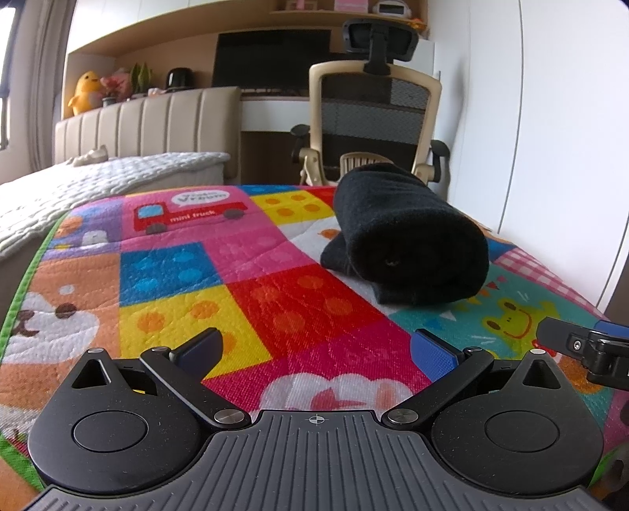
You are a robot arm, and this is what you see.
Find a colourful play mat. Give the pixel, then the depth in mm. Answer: (x=220, y=275), 258 millimeters
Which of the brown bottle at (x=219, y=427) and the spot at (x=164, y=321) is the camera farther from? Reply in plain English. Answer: There isn't a brown bottle in this view.
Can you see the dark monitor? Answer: Yep.
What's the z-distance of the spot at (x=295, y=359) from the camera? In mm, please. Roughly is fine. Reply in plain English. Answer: Depth: 177 millimeters.
